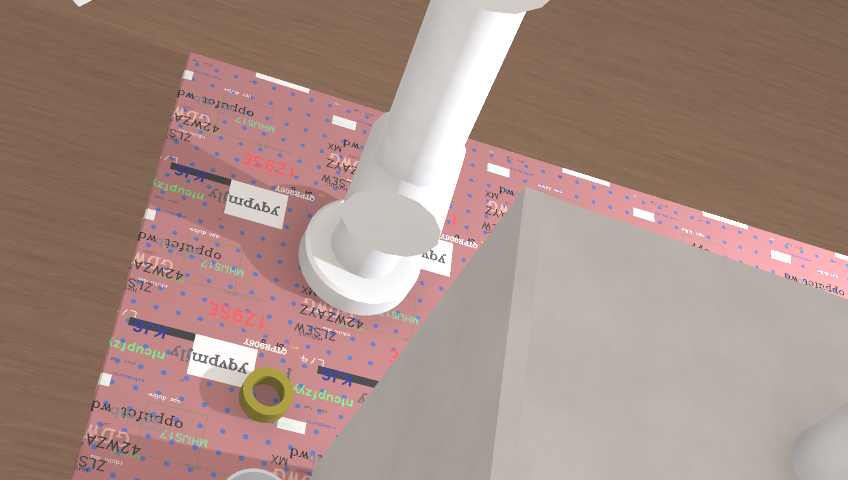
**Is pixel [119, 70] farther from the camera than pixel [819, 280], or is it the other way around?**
Pixel [119, 70].

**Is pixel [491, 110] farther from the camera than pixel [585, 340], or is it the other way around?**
Pixel [491, 110].

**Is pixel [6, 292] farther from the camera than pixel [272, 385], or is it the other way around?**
Pixel [6, 292].

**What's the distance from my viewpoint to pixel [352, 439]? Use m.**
1.08 meters.

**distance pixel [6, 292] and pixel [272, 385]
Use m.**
1.07 meters.

